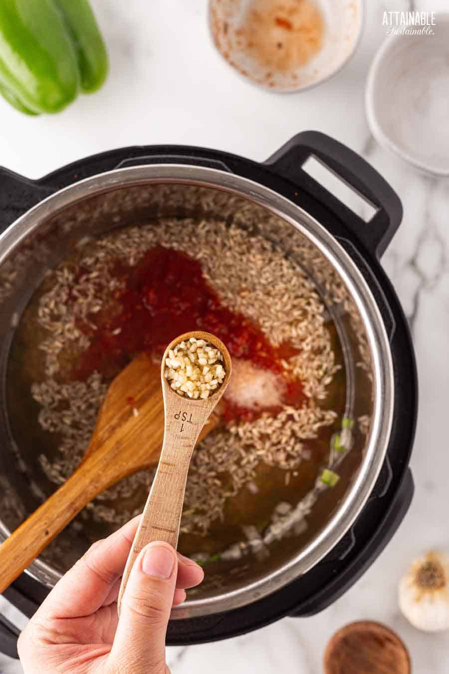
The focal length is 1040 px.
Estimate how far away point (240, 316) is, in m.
0.587
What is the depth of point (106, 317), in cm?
59.0
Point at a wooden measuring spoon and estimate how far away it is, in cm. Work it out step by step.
Pixel: (173, 458)
Edge pixels: (119, 612), (210, 335)
Size in pixels = √((210 - 119)² + (612 - 335)²) = 292 px
Real size ≈ 13.2 cm
Distance = focal length × real size / size in pixels = 1040 × 13.2 / 292 = 47.0 cm
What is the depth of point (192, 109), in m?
0.588
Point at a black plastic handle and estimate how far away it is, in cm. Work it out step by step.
Pixel: (348, 175)
Edge pixels: (289, 140), (394, 230)
Size in pixels = √((394 - 289)² + (230 - 140)²) = 138 px
Real size ≈ 7.0 cm
Distance = focal length × real size / size in pixels = 1040 × 7.0 / 138 = 52.8 cm
